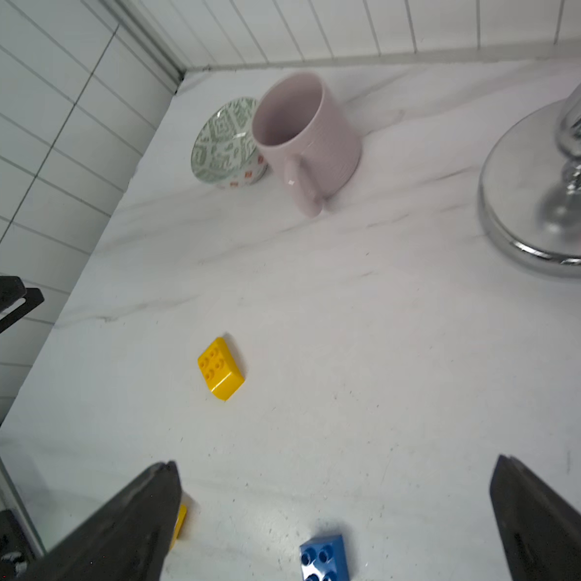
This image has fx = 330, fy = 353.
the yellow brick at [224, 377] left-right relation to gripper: Left.
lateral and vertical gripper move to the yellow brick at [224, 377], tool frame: 4.6 inches left; 5.7 inches down.
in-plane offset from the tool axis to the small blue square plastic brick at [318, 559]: 0.5 inches left; 7.9 inches down.
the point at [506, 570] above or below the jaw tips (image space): Below.
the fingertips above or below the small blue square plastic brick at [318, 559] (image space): Above.
